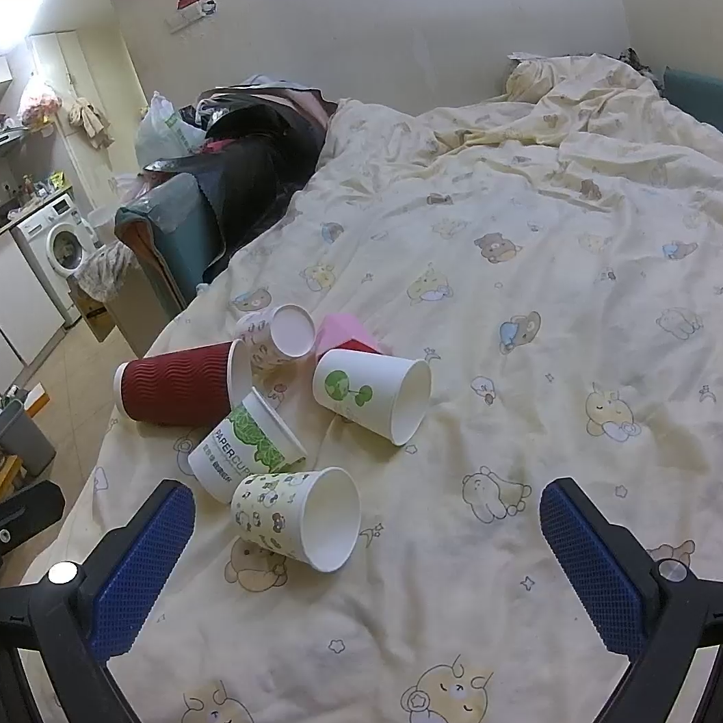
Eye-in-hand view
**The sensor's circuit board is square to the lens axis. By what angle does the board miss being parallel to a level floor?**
52°.

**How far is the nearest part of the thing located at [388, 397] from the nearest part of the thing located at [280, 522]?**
44 millimeters.

